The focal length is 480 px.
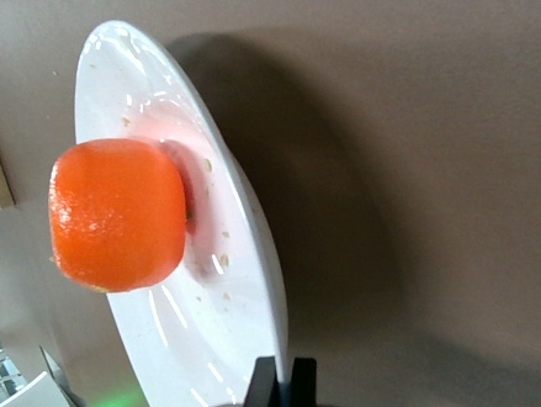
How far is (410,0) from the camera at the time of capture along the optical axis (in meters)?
0.129

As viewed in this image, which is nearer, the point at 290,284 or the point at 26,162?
the point at 290,284

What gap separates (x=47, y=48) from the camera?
34.9 centimetres

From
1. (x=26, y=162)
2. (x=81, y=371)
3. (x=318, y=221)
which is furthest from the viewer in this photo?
(x=81, y=371)

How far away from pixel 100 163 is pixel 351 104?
0.112 metres

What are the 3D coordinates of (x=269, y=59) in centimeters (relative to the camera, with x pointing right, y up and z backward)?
(0.0, 5.3, -18.0)

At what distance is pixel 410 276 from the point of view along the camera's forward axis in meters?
0.159

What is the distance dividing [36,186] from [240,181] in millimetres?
410

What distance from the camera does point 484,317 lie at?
0.141 m

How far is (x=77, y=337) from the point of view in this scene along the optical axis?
0.577 meters

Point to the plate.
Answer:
(206, 300)

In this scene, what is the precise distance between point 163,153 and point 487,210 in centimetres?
14.7

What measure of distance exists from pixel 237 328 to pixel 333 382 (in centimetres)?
5.2

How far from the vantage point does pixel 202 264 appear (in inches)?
9.47

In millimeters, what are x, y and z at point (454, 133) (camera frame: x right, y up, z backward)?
(52, 20, -131)

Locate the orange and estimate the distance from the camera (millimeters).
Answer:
(117, 216), 207 millimeters

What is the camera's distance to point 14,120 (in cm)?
47.2

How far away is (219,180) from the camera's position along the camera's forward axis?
0.659ft

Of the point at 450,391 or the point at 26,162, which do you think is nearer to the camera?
the point at 450,391
